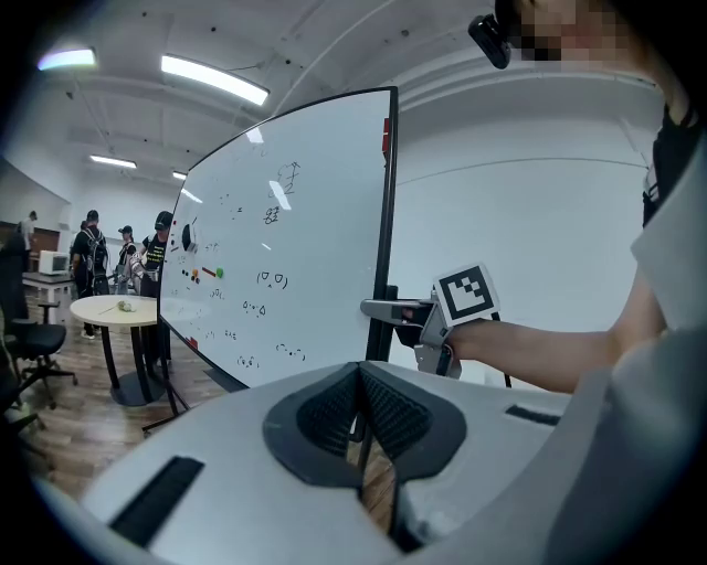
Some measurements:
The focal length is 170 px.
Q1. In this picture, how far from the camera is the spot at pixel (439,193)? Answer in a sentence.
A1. The spot at pixel (439,193) sits about 1151 mm away.

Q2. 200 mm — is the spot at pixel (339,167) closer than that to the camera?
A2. nope

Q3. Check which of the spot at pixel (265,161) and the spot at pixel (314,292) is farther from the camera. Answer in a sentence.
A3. It would be the spot at pixel (265,161).

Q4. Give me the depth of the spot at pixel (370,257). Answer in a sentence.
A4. I'd say 289 mm.

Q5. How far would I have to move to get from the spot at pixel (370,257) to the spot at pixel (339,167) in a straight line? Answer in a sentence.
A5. It comes to 221 mm.

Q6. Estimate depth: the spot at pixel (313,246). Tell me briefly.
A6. Close to 325 mm.

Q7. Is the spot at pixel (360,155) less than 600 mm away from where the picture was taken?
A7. yep

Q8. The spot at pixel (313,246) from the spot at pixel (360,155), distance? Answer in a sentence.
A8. They're about 227 mm apart.

